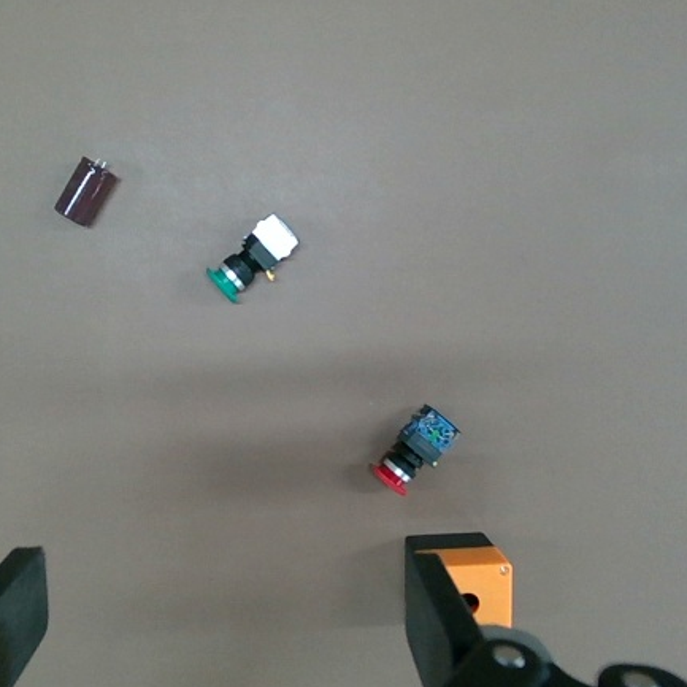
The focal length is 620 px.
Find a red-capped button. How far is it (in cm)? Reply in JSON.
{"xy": [414, 452], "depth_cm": 54.3}
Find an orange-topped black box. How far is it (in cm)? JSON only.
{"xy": [478, 583], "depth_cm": 51.7}
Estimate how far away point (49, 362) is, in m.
0.55
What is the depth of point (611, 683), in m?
0.10
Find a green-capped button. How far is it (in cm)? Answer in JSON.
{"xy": [249, 262], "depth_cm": 52.1}
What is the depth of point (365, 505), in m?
0.57
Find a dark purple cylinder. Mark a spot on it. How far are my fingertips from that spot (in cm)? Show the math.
Where the fingertips would meet: at (231, 565), depth ~ 16.4 cm
Dark purple cylinder: at (89, 192), depth ~ 51.0 cm
Forward = object depth - fingertip depth = 51.0 - 16.4 = 34.6 cm
Right of the fingertips ~ -14.1 cm
Down from the fingertips ~ -18.4 cm
Distance = sqrt(forward**2 + right**2 + down**2) = sqrt(34.6**2 + (-14.1)**2 + (-18.4)**2) = 41.6 cm
